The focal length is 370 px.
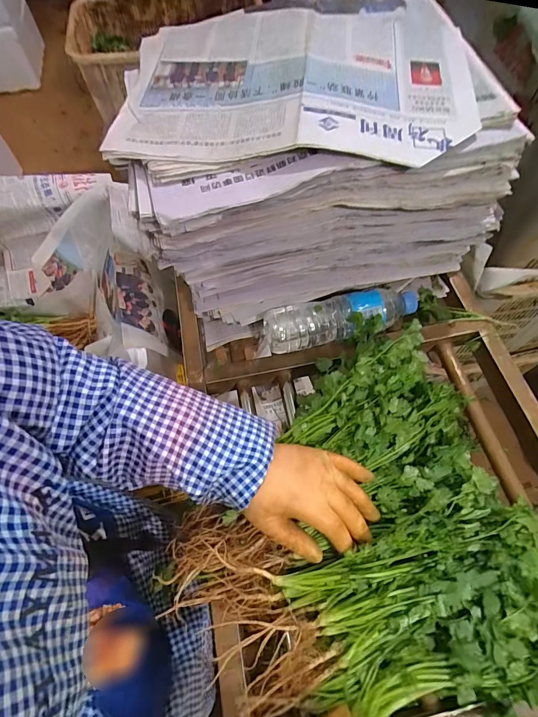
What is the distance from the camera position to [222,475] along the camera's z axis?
13.32 inches

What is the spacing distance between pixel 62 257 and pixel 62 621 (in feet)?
2.390

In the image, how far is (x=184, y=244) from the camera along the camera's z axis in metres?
0.395

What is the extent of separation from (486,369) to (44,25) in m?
2.713

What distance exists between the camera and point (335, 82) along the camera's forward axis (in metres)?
0.420

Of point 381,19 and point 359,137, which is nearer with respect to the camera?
point 359,137

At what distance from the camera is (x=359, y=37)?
491 mm

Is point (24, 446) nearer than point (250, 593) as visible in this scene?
Yes

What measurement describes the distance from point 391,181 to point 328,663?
483mm

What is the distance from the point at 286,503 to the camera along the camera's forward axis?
0.337 m

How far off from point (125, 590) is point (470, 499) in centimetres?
37.4

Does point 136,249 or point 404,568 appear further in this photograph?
point 136,249

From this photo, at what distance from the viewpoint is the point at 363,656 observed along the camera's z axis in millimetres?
327

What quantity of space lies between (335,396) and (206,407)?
0.149 m

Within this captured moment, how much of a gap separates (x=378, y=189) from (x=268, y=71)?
186 millimetres

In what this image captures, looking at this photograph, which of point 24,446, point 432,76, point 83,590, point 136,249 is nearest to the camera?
point 24,446

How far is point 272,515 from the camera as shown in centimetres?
34.1

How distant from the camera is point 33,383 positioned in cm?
27.3

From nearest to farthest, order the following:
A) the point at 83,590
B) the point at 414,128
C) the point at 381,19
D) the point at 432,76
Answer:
1. the point at 83,590
2. the point at 414,128
3. the point at 432,76
4. the point at 381,19

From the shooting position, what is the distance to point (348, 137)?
1.224 ft

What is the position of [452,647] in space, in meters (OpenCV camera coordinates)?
(0.170, 0.268, 0.319)

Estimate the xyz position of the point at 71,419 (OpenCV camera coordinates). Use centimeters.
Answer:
(-16.5, 5.2, 31.1)

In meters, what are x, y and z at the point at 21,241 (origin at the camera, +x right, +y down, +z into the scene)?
(-0.486, -0.228, 0.752)
